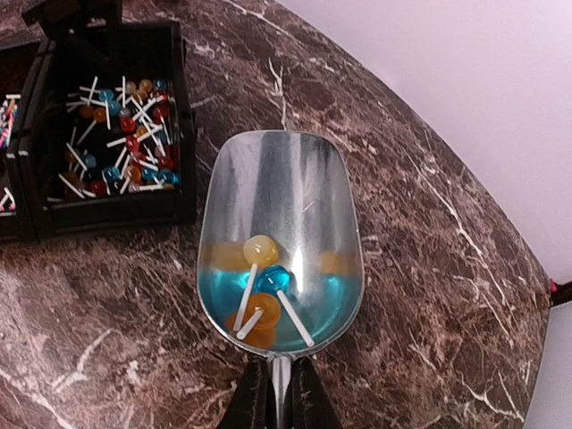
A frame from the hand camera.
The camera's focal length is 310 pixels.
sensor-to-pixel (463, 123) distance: 447 millimetres.
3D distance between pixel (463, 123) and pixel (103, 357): 585 millimetres.
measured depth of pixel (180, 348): 210 millimetres.
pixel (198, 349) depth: 214 millimetres.
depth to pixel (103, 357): 186 millimetres.
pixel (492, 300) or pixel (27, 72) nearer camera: Pixel (27, 72).
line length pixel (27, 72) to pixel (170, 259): 234 millimetres.
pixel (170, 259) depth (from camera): 238 millimetres.
